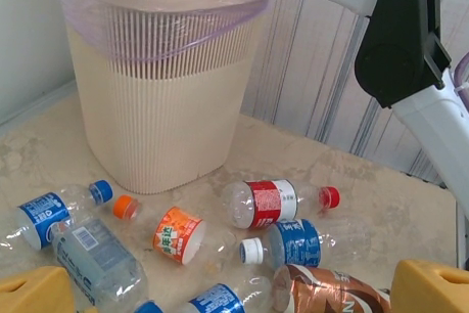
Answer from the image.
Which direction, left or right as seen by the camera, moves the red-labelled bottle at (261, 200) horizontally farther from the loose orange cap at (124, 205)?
Right.
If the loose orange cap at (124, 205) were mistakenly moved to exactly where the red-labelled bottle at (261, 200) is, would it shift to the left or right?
Right.
